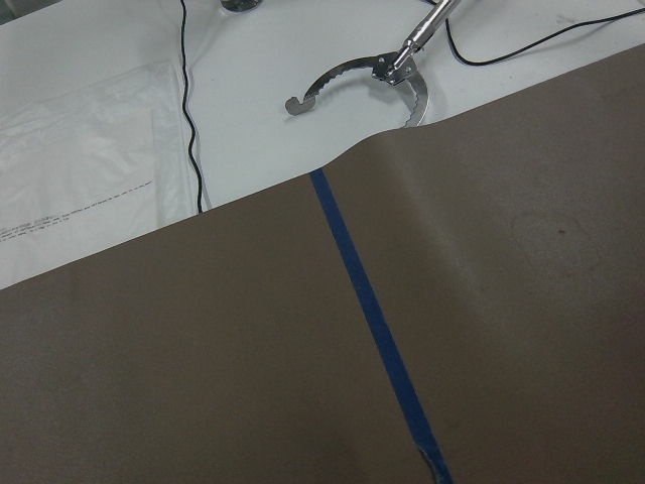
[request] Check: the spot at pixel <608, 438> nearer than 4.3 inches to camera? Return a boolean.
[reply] false
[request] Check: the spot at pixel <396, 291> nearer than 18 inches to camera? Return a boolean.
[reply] true
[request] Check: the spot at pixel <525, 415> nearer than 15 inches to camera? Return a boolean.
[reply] true
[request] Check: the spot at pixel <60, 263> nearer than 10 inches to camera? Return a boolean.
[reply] false
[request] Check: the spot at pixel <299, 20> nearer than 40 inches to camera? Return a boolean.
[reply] true
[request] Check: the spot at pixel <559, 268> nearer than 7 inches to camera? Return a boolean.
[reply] false
